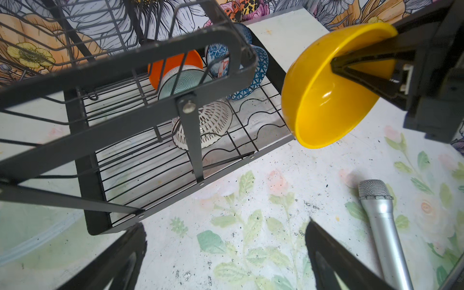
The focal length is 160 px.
By how much, and which way, is the dish rack at (192, 140) off to the side of the gripper in cm? Leave out the unit. Use signs: + is right.
Answer:
-2.6
How far forward of the tool tip is the dish rack at (192, 140), along the tool axis in cm? Leave out the unit.
Answer:
6.0
Looking through the wrist camera, do I go up or down to face the dish rack at (192, 140) head-on?
Answer:
up
